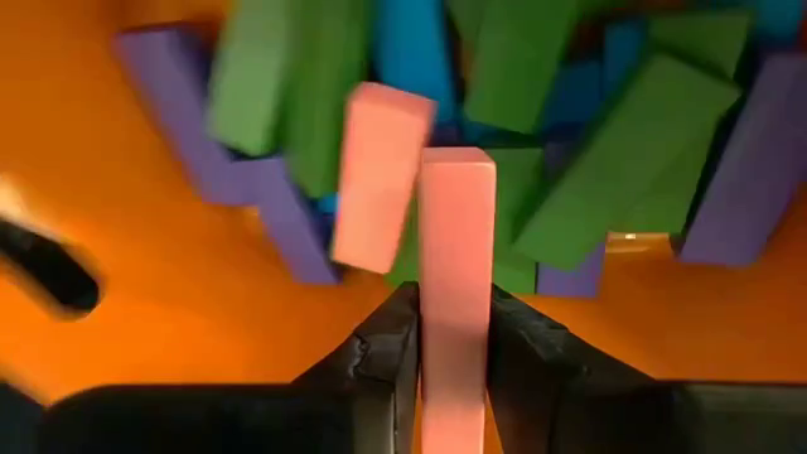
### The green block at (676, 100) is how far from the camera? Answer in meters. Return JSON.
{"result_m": 0.098}

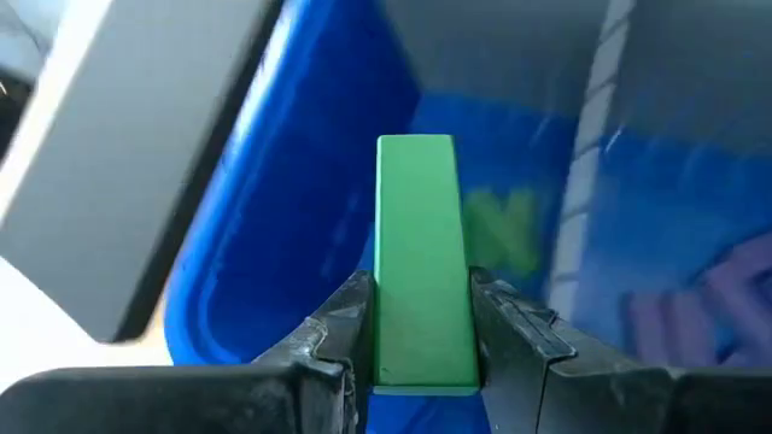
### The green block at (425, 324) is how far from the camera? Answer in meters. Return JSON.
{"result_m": 0.091}

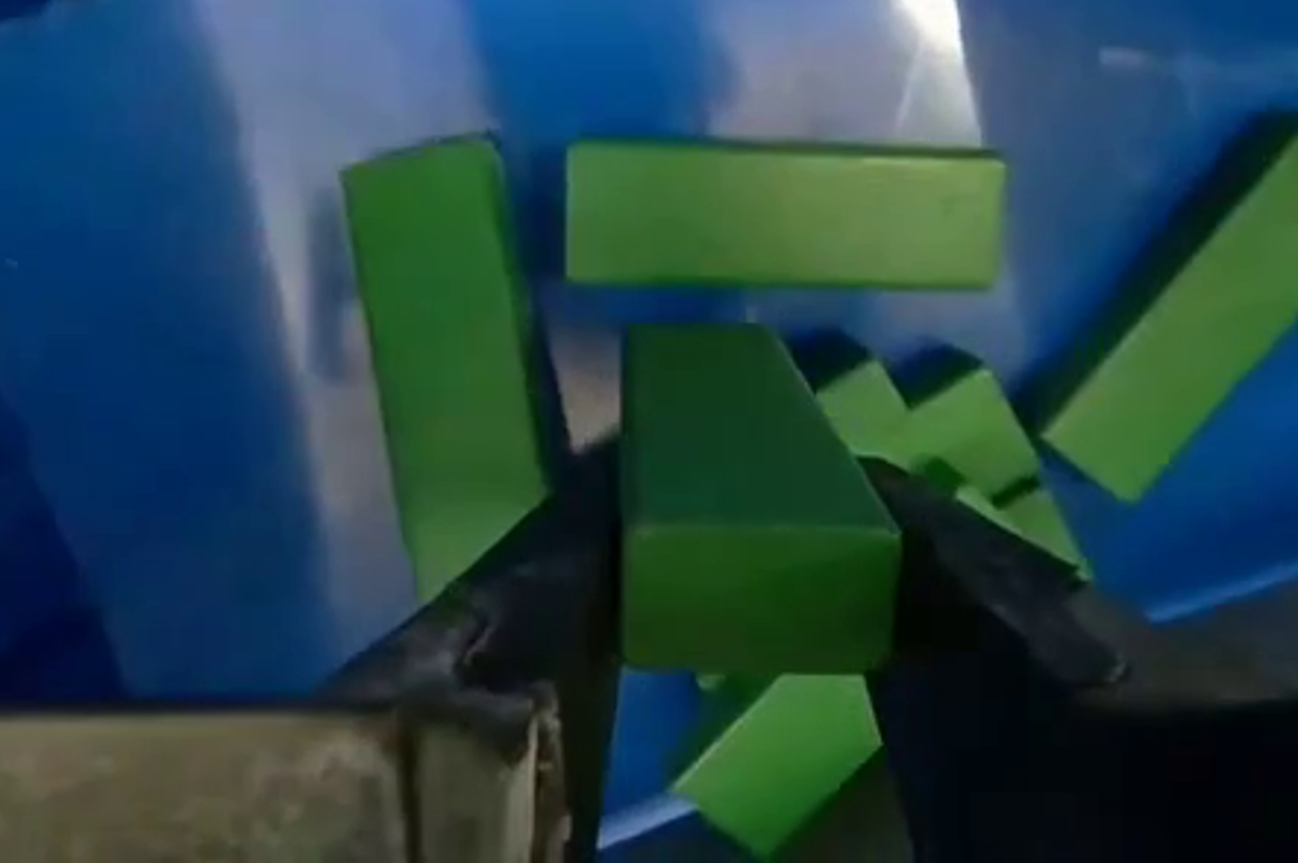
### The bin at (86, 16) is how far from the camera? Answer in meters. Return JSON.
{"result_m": 0.158}

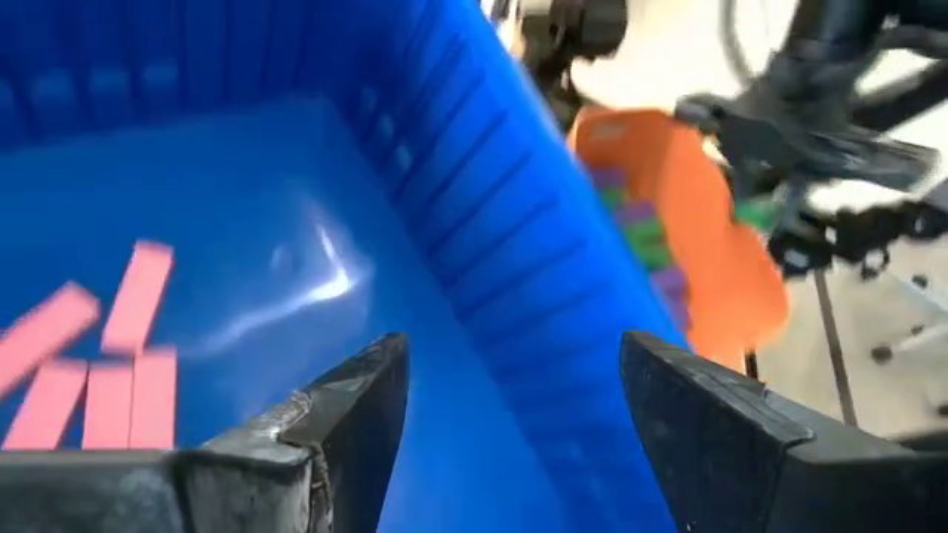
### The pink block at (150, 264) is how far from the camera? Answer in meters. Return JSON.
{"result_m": 0.347}

